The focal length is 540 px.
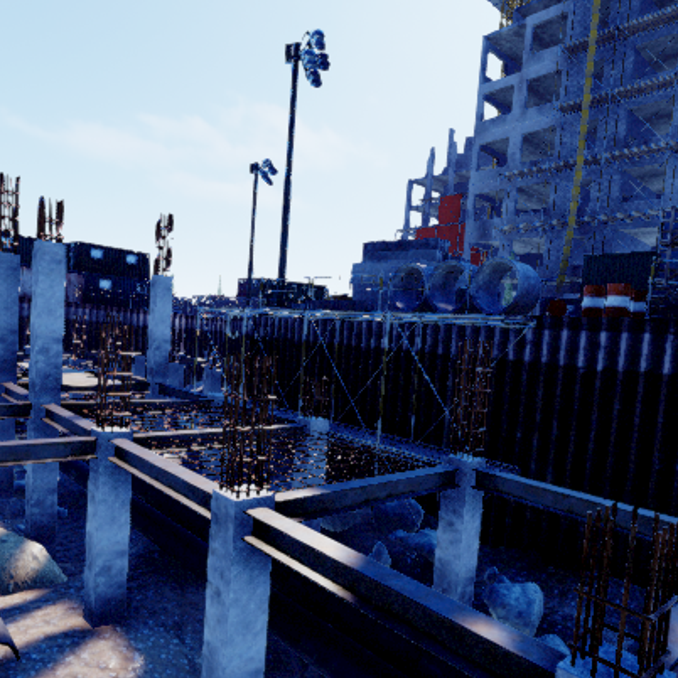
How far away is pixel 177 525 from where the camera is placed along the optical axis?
1364 centimetres

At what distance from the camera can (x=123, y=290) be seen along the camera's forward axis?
157ft

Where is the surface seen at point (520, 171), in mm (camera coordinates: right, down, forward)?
(13584, -12196, 40011)

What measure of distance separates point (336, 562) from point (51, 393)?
38.4 feet

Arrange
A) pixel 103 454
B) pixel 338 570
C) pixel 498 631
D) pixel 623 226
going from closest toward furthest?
pixel 498 631, pixel 338 570, pixel 103 454, pixel 623 226

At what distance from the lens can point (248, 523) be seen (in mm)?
6986

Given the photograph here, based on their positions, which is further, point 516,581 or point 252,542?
point 516,581

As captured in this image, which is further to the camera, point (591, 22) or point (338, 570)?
point (591, 22)

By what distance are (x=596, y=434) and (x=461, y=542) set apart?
491cm

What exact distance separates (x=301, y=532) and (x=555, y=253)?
3748 cm

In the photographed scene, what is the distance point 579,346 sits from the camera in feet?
42.8

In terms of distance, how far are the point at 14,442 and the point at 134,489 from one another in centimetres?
600

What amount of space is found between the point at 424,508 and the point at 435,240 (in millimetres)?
11200

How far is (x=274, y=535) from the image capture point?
6641mm

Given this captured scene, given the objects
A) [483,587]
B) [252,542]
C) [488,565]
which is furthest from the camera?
[488,565]

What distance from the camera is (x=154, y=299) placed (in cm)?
2172

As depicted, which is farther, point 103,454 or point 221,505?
point 103,454

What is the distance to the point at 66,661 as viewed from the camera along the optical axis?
30.7 feet

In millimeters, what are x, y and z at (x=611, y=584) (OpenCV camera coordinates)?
(6282, 5668, 11427)

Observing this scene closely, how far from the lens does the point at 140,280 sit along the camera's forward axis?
48.6 metres

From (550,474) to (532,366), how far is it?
2.88 m

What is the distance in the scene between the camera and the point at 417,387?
16868 mm

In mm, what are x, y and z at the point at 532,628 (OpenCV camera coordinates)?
(3858, 5779, 9955)
